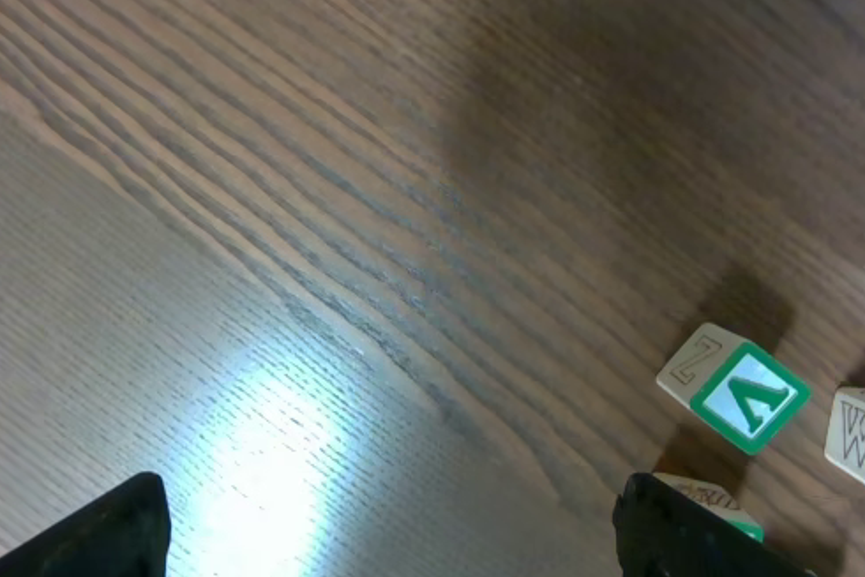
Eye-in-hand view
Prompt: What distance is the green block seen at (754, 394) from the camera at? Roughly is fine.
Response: Around 19 cm.

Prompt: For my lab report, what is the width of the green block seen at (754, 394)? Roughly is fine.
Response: 3 cm, roughly.

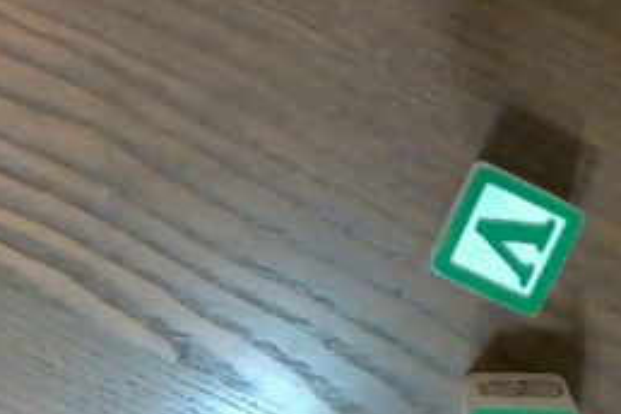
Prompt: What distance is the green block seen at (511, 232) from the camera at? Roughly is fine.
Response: Around 20 cm.

